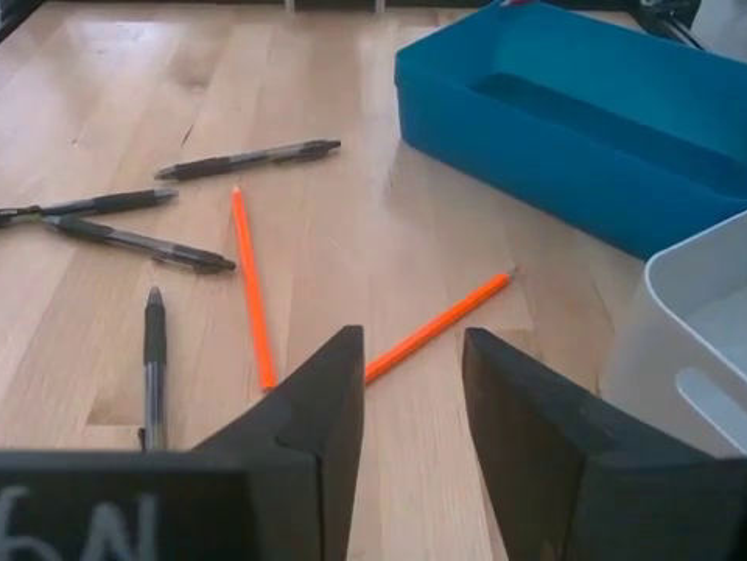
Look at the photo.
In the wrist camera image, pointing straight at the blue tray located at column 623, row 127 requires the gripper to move up.
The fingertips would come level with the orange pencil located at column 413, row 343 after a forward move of fifteen centimetres.
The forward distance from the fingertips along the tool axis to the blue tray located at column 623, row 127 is thirty-six centimetres.
